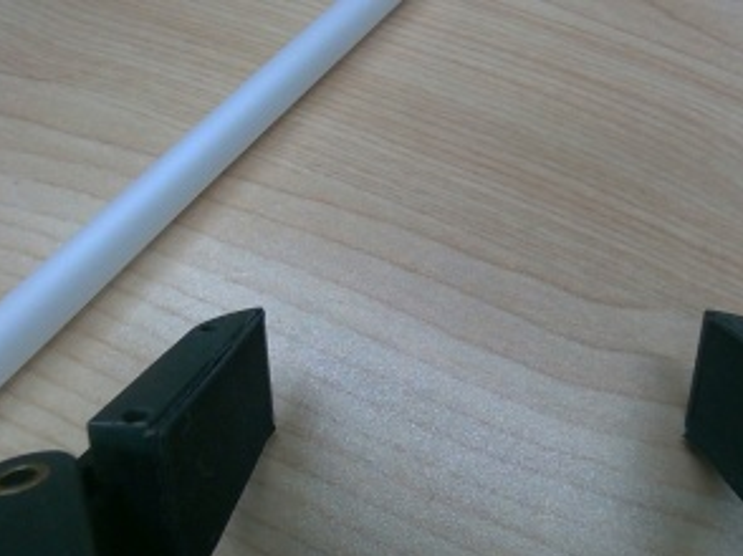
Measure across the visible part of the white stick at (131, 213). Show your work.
Physical span: about 1.1 cm
Edges: (117, 199), (154, 237)
Span in the image = sqrt((154 - 117)^2 + (237 - 199)^2) = 53 px
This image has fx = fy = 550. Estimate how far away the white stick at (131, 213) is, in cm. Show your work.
Distance = focal length * physical span / span in the image = 550 * 1.1 / 53 = 11.4 cm
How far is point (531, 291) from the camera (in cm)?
11.5
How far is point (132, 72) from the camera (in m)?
0.15
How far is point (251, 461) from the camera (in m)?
0.08
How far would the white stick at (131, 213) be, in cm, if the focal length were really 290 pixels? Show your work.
Distance = focal length * physical span / span in the image = 290 * 1.1 / 53 = 6.0 cm
